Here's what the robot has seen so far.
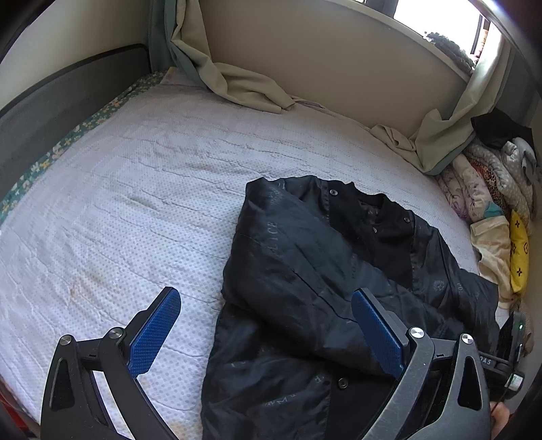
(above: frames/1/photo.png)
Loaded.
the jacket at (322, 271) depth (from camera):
25.6 centimeters
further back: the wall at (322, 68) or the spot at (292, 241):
the wall at (322, 68)
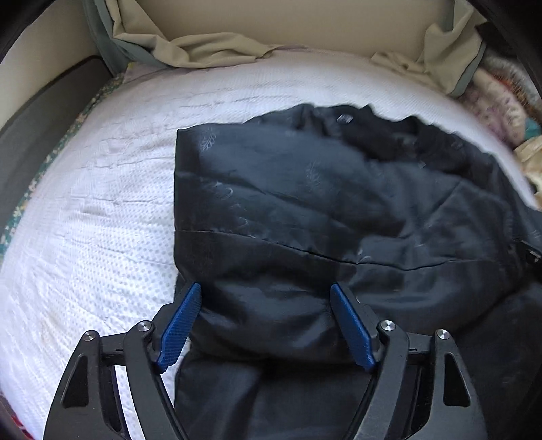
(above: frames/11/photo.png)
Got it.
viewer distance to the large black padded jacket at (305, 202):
12.0 centimeters
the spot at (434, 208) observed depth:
12.8 centimeters
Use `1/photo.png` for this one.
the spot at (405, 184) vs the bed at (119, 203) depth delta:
23.7 centimeters
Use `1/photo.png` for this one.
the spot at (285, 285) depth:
23.5 centimeters
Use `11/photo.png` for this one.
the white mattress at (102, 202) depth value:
22.3 centimeters
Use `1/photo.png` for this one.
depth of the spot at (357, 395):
18.1 centimeters
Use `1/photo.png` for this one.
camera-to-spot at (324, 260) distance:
26.6 centimeters
